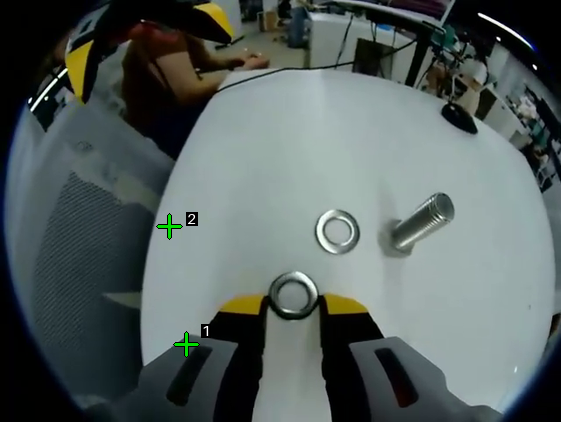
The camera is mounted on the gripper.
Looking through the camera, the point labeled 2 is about 5.9 inches away.
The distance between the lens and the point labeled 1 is 2.0 inches.
